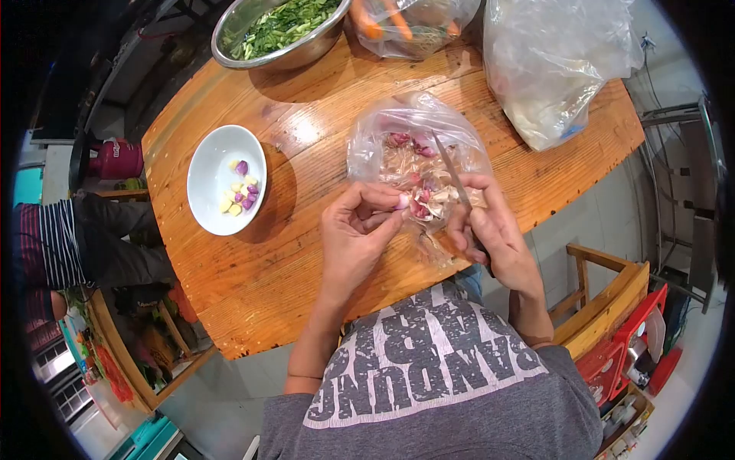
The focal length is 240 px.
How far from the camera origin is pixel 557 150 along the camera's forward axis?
282 millimetres

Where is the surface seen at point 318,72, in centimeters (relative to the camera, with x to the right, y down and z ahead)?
(-8.3, -24.5, 29.5)

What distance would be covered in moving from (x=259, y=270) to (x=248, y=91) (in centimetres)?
30.4

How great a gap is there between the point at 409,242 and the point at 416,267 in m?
0.038

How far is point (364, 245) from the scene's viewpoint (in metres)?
0.224

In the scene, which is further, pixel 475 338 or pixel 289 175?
pixel 289 175

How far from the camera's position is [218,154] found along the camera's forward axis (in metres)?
0.288

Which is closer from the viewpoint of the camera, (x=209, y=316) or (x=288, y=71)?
(x=288, y=71)

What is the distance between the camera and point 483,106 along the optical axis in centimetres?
28.8

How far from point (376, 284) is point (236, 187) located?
25.6 cm

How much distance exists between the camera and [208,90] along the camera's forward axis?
0.316 meters

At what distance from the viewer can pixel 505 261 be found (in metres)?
0.185

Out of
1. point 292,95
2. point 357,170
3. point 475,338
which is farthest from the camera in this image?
point 292,95

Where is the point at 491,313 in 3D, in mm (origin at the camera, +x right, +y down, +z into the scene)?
(135, 93, 232)

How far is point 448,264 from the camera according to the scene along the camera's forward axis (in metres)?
0.323

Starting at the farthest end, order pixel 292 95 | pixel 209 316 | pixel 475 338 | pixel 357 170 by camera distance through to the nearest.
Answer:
1. pixel 209 316
2. pixel 292 95
3. pixel 357 170
4. pixel 475 338

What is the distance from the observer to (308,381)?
268mm

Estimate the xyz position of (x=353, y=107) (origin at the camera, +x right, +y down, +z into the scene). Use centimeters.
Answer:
(-2.8, -17.7, 30.3)

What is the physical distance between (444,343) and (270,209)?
29.6 cm

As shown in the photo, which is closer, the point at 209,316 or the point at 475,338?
the point at 475,338

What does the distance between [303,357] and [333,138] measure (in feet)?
1.030

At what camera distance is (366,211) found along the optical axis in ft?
0.851

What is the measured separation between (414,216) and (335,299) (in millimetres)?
137
